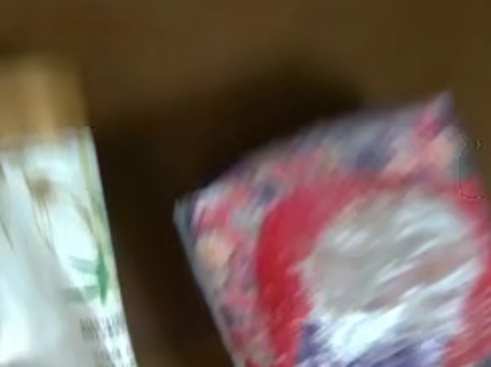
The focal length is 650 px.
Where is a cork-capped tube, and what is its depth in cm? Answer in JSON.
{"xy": [13, 93], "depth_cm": 21.7}
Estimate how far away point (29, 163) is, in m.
0.22
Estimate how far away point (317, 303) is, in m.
0.24
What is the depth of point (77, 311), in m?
0.23
